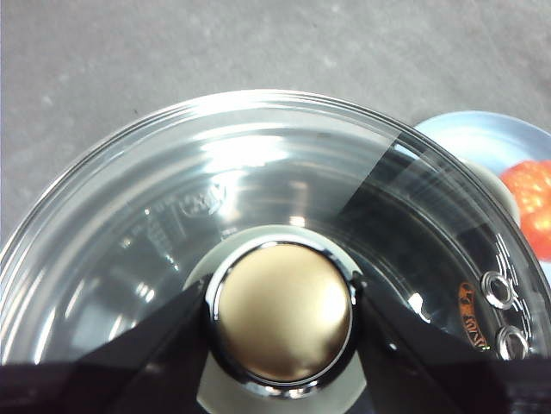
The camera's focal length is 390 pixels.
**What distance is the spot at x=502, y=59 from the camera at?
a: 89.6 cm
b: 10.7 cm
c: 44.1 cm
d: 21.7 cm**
c

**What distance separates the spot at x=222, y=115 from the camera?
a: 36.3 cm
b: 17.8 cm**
b

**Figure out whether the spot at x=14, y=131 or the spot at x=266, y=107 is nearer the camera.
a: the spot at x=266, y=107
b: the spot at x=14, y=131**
a

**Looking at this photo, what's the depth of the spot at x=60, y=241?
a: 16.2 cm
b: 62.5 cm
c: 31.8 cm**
a

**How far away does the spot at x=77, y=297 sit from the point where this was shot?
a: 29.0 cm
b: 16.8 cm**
b

